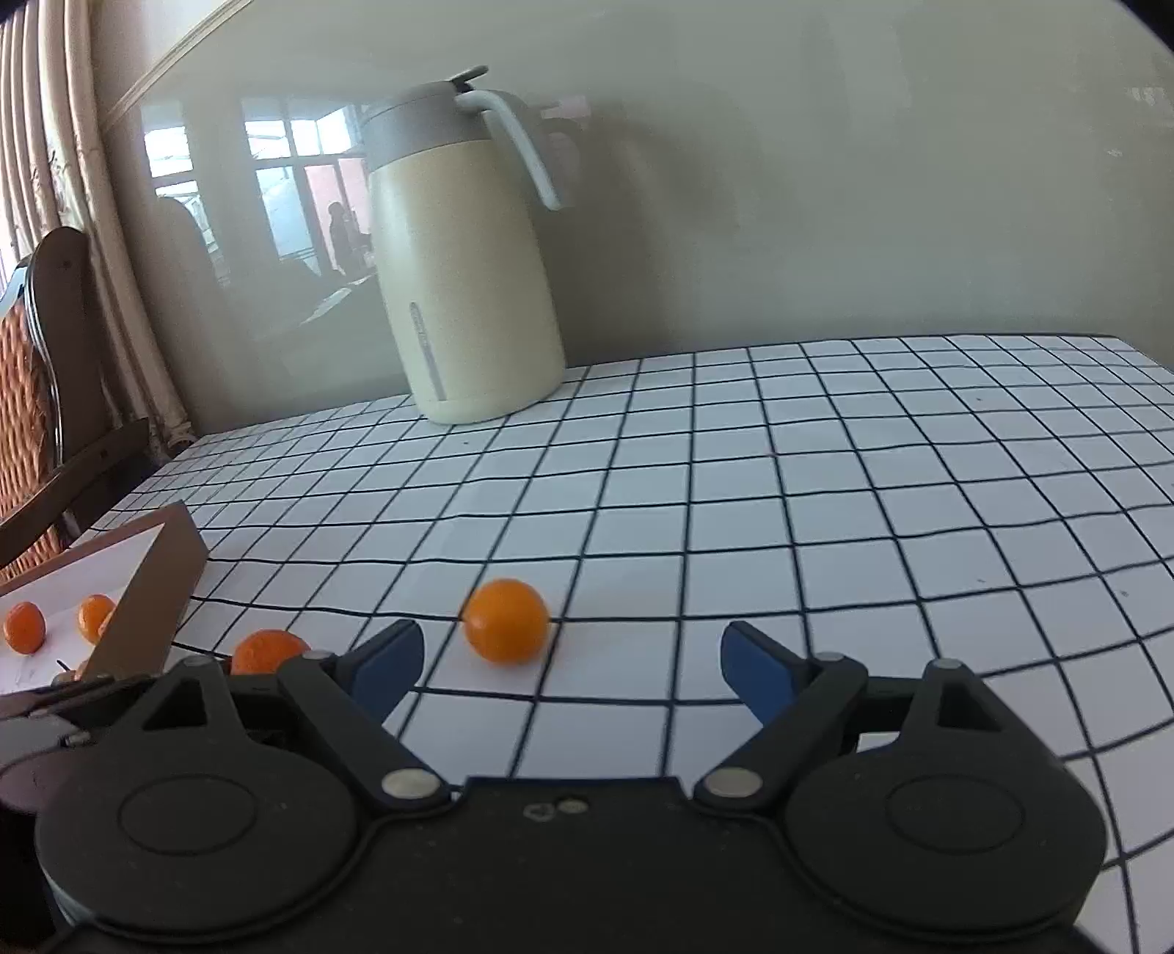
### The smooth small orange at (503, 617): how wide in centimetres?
3.2 cm

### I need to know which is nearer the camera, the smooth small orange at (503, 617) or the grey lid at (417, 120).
the smooth small orange

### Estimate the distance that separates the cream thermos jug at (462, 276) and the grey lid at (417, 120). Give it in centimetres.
12.8 cm

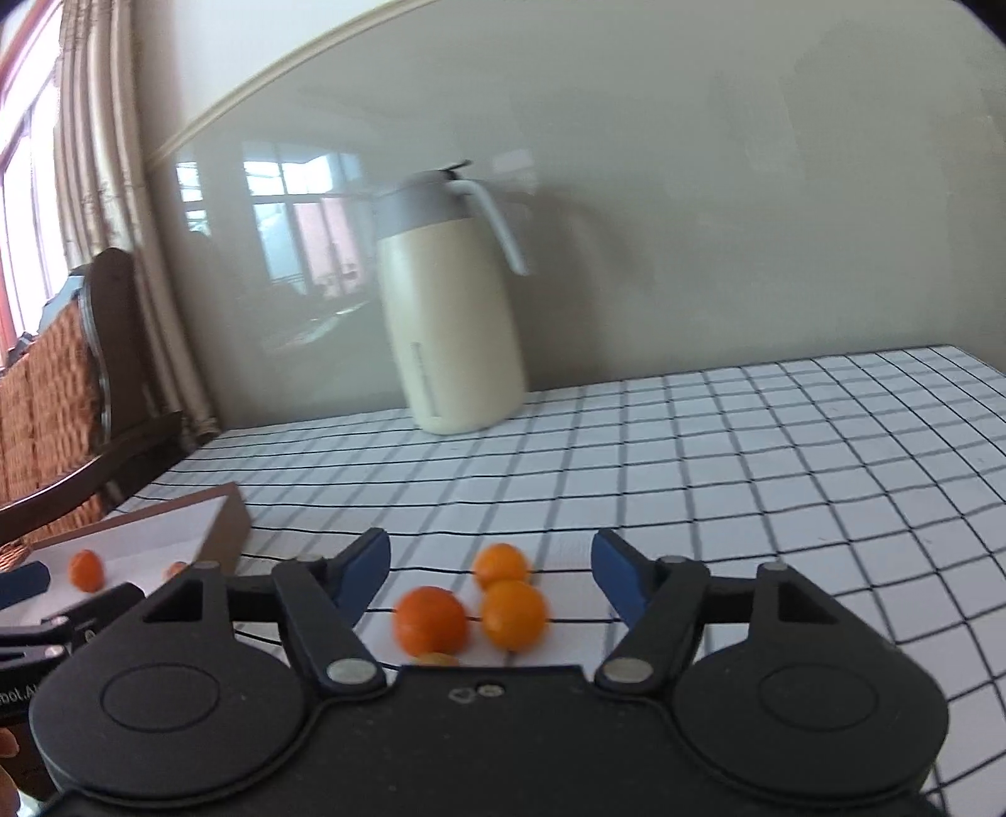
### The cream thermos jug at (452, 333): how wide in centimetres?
12.7 cm

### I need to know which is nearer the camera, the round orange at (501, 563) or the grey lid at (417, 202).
the round orange

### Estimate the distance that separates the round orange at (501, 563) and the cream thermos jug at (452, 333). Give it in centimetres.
26.9 cm

